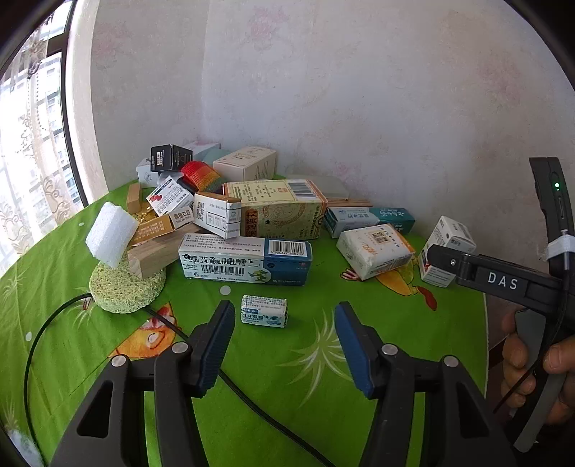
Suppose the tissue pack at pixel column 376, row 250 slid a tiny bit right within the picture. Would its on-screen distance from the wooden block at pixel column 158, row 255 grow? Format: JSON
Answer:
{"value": "yes"}
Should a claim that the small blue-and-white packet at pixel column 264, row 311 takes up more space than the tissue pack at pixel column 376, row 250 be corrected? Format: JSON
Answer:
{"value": "yes"}
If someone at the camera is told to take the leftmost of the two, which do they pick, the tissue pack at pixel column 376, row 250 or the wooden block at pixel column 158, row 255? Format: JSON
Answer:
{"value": "the wooden block"}
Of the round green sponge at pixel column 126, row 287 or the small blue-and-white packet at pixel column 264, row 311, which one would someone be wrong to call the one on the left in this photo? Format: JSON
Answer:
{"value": "the small blue-and-white packet"}
